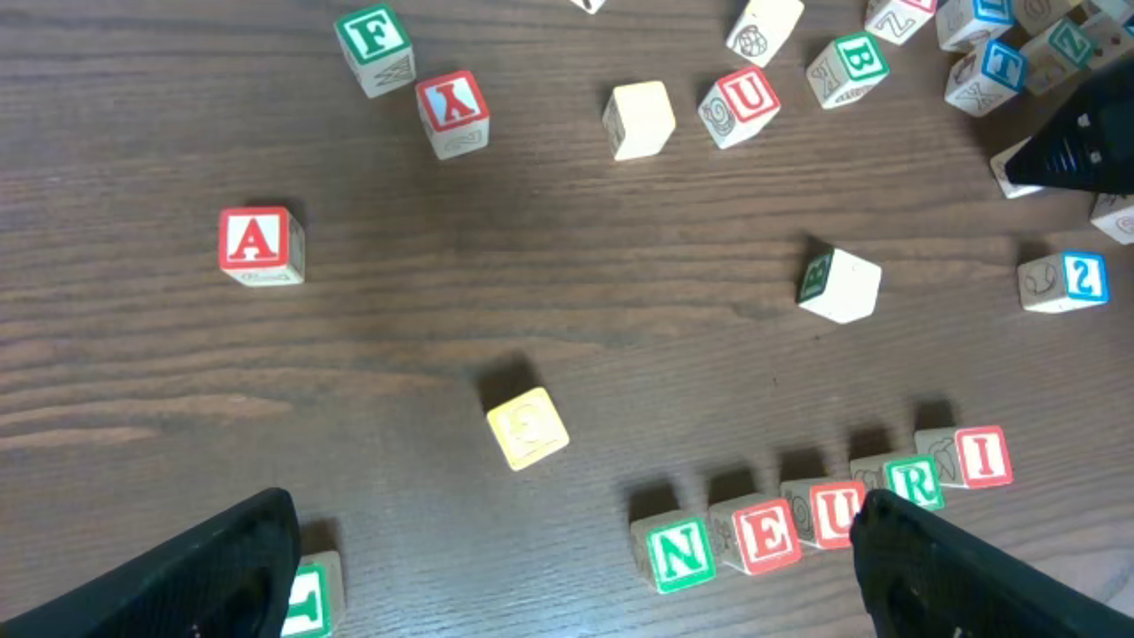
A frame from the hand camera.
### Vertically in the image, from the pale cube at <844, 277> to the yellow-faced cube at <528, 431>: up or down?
down

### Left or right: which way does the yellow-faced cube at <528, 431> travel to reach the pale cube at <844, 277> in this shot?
right

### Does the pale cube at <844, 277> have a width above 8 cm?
no

